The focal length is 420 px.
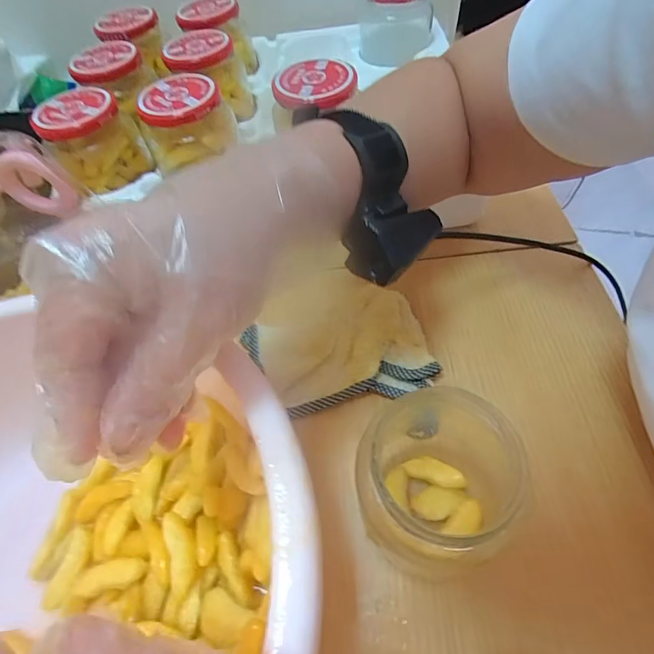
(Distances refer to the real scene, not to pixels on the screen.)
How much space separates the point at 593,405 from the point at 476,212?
200 millimetres

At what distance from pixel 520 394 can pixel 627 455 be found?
3.07 inches

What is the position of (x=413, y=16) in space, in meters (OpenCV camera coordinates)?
(0.099, -0.355, 0.461)

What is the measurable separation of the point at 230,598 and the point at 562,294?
1.122 ft

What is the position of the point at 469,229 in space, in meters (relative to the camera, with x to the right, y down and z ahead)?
(0.143, -0.099, 0.414)

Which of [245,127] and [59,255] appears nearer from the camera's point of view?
[59,255]

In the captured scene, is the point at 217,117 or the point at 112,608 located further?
the point at 217,117

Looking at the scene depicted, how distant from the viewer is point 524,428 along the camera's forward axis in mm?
307

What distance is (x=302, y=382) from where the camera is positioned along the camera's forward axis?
334mm

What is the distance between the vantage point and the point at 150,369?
0.156 m

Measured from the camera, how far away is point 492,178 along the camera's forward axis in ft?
1.011

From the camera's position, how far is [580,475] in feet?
0.958

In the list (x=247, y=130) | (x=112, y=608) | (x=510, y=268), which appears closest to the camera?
(x=112, y=608)

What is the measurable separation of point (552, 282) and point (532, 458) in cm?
16.5

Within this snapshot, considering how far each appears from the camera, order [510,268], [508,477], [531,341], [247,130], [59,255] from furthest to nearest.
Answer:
1. [247,130]
2. [510,268]
3. [531,341]
4. [508,477]
5. [59,255]

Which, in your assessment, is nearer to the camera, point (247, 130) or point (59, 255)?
point (59, 255)

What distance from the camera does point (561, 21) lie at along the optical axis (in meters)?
0.210

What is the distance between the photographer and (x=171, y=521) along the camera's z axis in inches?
10.21

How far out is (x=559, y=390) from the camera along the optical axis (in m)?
0.316

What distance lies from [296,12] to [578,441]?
729 mm

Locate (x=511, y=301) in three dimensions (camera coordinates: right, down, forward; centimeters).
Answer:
(16.2, -2.3, 36.5)

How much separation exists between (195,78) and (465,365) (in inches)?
13.44

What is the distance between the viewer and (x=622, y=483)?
29.0cm
